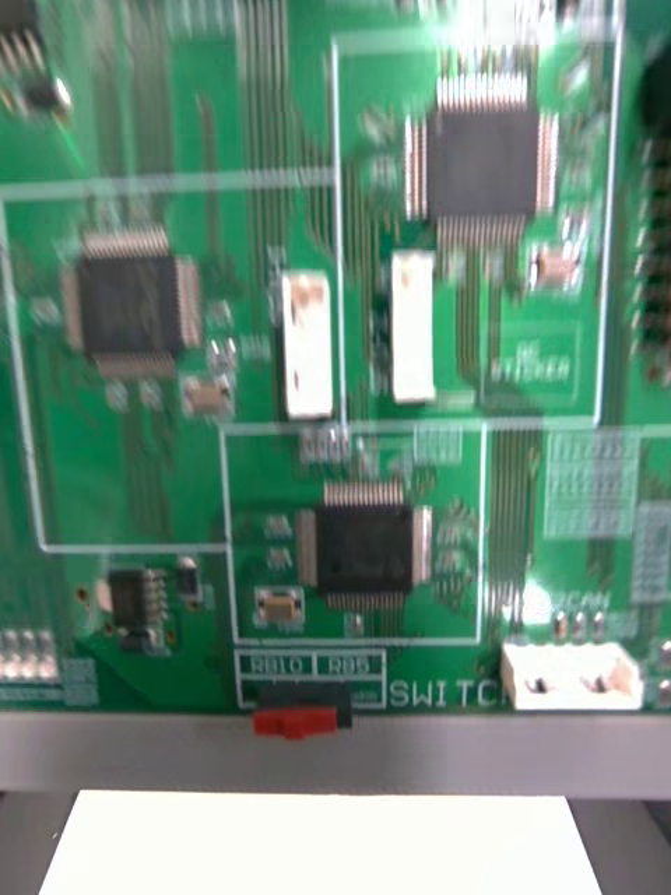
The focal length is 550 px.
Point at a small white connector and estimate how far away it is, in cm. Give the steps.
Pixel: (575, 677)
Opposite edges: (502, 676), (640, 676)
Size in pixels = 640 - 502 = 138 px
Physical size: about 1.3 cm
Depth = focal length * physical size / size in pixels = 550 * 1.3 / 138 = 5.2 cm
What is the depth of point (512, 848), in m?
0.233
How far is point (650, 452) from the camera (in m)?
0.054
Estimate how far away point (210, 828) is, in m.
0.231
